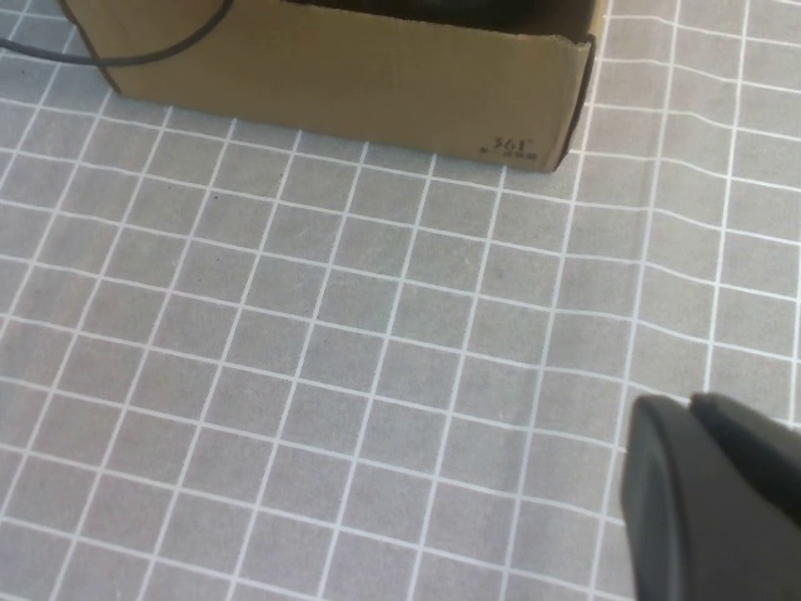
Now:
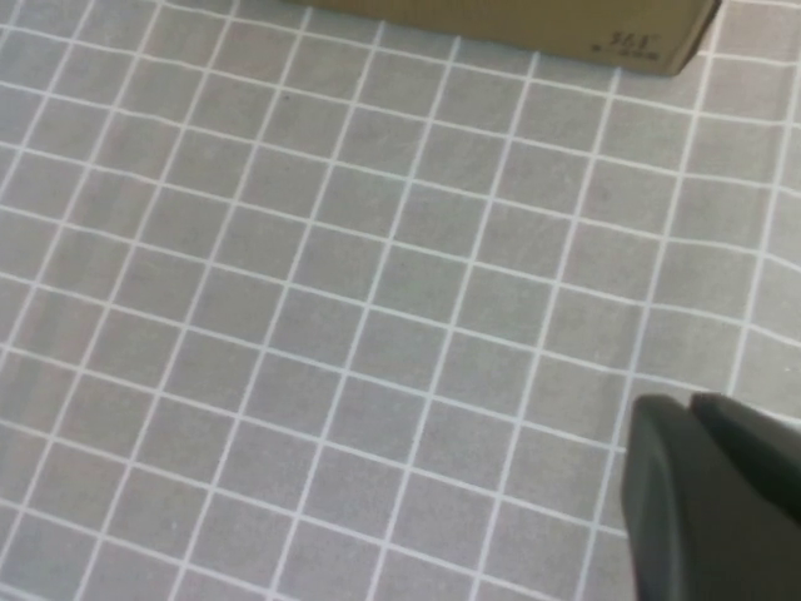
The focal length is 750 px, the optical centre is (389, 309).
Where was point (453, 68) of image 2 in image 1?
[363, 168]
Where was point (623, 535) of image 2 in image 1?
[534, 576]
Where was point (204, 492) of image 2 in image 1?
[146, 562]
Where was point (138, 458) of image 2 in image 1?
[82, 533]
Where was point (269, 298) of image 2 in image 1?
[204, 377]
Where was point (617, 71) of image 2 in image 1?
[504, 169]
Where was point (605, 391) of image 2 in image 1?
[509, 446]
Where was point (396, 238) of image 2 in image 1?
[319, 318]
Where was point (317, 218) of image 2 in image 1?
[247, 303]
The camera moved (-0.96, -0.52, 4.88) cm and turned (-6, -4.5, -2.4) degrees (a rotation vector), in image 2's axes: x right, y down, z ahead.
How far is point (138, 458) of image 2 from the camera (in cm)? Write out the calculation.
Same point in image 1: (82, 533)
Lens distortion: small
With the camera's turn undone = (82, 533) rotated by (6, 4.5, 2.4) degrees = (148, 434)
Shift in y = 434 - 458 = -24 px
Pixels from centre = 434 - 309 = 125 px
Depth = (focal length * move down - pixels from centre * move ahead) / shift = (750 * (-0.52) - 125 * 4.88) / (-24) = (-390 - 610) / (-24) = -1000 / (-24) = 41.7 cm
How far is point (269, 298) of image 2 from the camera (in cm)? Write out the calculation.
Same point in image 1: (204, 377)
Lens distortion: small
With the camera's turn undone = (204, 377) rotated by (6, 4.5, 2.4) degrees = (265, 291)
Shift in y = 291 - 298 = -7 px, too small to triangulate
Depth by eye: about 42.7 cm
